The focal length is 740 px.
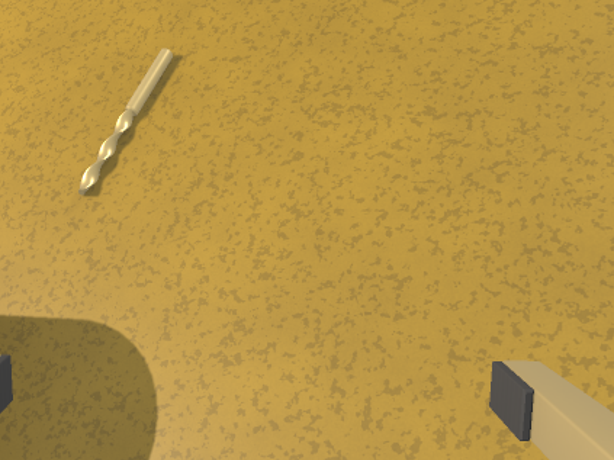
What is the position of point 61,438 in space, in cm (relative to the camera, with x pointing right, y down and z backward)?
(-8.0, 6.9, -23.3)

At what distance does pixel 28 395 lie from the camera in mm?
246

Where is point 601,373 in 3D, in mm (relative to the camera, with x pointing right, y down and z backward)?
(78, 39, -203)

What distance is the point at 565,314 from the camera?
215mm

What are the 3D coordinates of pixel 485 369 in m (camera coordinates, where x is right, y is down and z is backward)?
(0.050, 0.039, -0.211)

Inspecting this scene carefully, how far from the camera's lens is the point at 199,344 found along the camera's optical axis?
240 millimetres

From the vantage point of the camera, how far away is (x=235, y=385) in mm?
228

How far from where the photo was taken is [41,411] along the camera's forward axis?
0.241m

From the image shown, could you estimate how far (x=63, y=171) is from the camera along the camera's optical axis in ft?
1.002

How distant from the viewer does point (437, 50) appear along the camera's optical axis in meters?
0.287

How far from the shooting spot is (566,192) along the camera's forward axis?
237 millimetres

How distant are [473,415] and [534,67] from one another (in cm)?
12.9

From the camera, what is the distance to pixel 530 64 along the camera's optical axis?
10.65 inches
